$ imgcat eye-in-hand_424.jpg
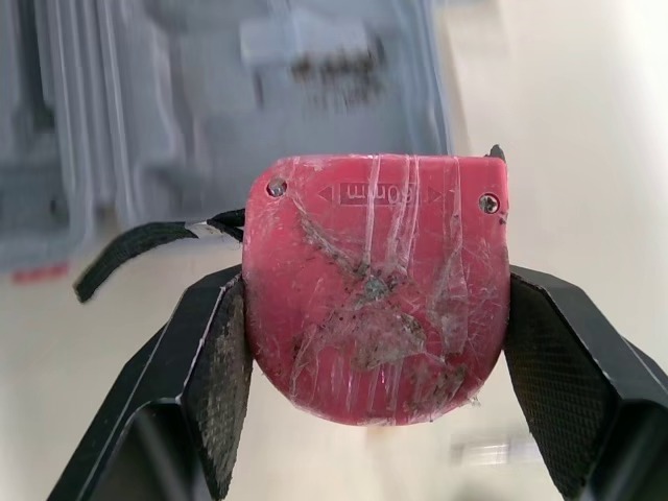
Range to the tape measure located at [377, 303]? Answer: 84 millimeters
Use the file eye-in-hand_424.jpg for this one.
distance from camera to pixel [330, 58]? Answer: 160 millimeters
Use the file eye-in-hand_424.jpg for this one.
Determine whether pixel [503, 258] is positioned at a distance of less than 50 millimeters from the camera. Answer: No
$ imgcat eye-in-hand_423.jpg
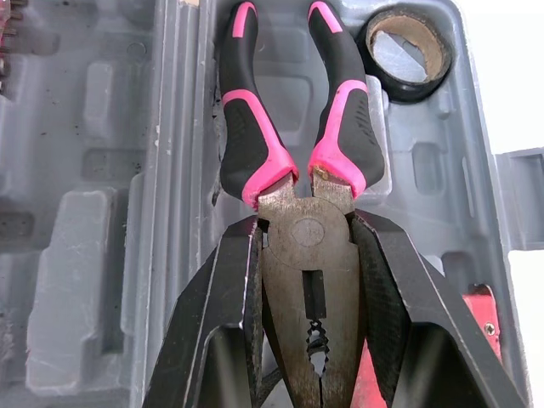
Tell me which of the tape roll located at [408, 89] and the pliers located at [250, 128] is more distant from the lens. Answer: The tape roll
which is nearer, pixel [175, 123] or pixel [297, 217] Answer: Pixel [297, 217]
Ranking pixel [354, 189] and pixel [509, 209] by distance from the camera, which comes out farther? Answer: Pixel [509, 209]
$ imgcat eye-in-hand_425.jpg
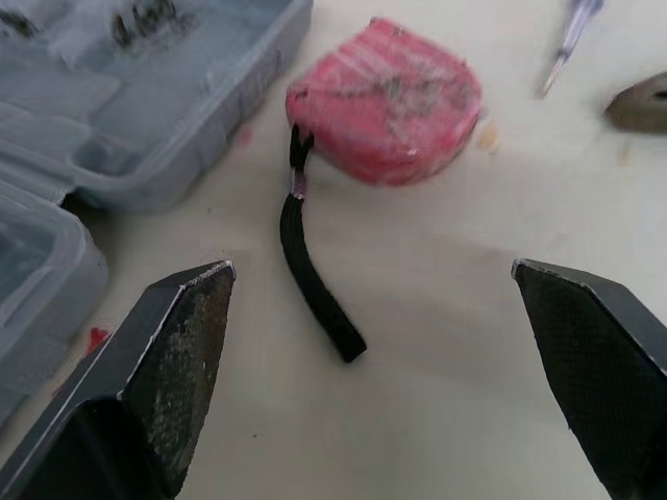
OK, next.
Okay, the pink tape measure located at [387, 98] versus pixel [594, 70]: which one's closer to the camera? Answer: The pink tape measure located at [387, 98]
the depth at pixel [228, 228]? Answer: 128 millimeters
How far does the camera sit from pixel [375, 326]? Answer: 111 millimeters
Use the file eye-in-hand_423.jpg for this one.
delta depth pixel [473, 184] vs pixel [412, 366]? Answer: 76 millimeters
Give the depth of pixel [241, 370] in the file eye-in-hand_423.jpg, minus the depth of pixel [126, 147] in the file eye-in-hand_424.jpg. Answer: -79 millimeters
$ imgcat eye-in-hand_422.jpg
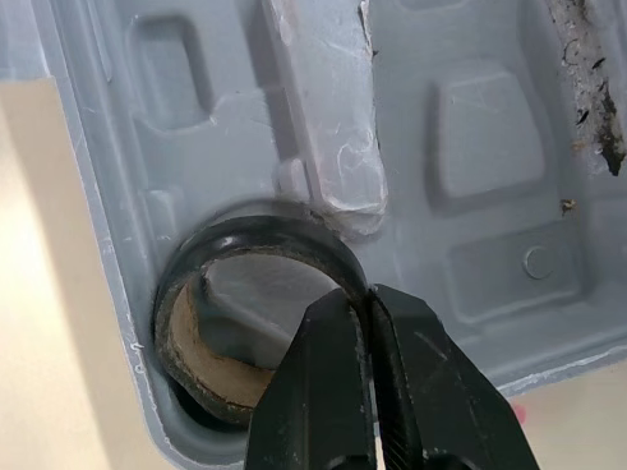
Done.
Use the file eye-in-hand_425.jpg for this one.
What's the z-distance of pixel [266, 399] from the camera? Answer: 102 millimeters
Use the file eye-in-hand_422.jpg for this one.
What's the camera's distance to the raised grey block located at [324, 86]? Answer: 105 millimeters
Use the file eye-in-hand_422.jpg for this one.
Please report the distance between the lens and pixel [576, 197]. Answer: 127 millimeters
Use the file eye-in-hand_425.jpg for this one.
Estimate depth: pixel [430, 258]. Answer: 121 millimeters
